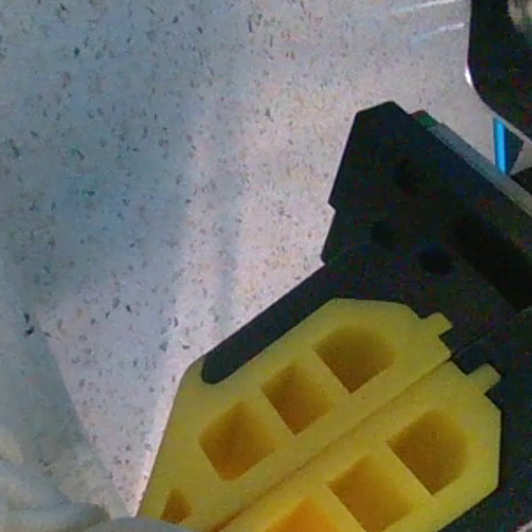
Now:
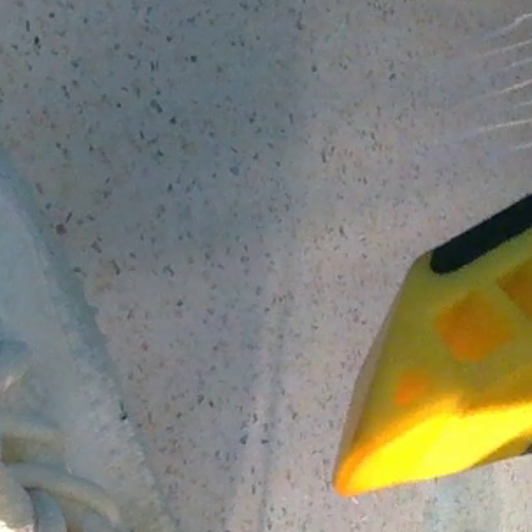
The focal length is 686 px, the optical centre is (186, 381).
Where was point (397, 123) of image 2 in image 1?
out of view
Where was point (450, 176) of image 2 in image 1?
[379, 56]
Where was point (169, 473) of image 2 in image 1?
[83, 386]
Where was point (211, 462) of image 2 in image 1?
[129, 372]
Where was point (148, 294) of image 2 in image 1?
[53, 182]
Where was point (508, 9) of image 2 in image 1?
out of view
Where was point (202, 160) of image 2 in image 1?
[114, 21]
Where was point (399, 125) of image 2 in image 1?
out of view
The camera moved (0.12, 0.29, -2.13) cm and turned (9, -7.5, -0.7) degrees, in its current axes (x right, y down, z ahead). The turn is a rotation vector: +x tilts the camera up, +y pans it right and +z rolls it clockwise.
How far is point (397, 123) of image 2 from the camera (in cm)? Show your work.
Same point in image 1: out of view, so can't triangulate
Estimated depth: about 33.8 cm
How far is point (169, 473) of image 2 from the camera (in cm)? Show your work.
Same point in image 1: (83, 386)
Lens distortion: small
With the camera's turn undone = (83, 386) rotated by (-9, 7.5, 0.7) degrees = (172, 494)
Shift in y = 494 - 473 = 21 px
Pixels from centre = 494 - 381 = 113 px
Depth = (focal length * move down - pixels from centre * move ahead) / shift = (686 * 0.29 - 113 * (-2.13)) / 21 = (198.94 - (-240.69)) / 21 = 439.63 / 21 = 20.9 cm
